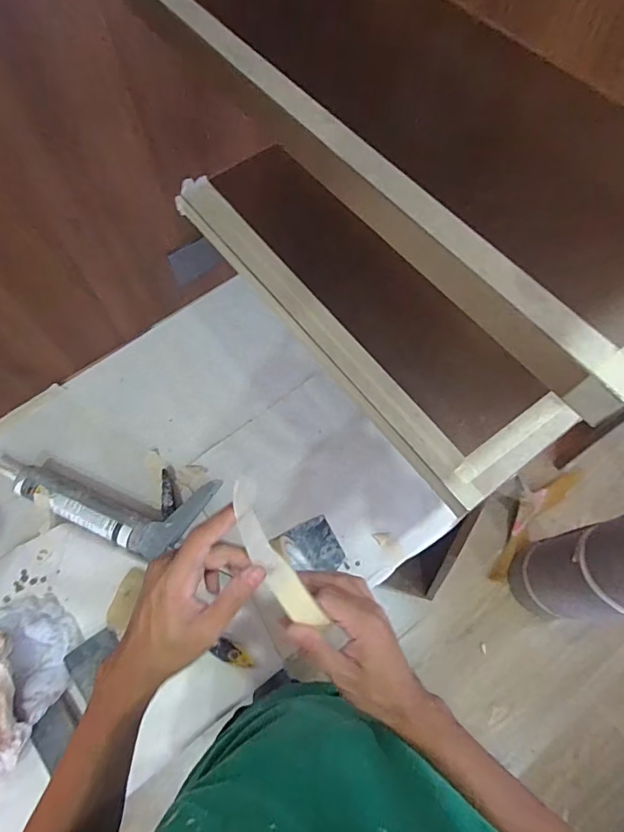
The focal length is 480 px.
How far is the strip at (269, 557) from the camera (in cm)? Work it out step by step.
Edges: (235, 481), (324, 627)
Physical span ≈ 14.8 cm
Apparent span = √((324 - 235)² + (627 - 481)²) = 171 px
Distance = focal length × physical span / apparent span = 480 × 14.8 / 171 = 41.5 cm
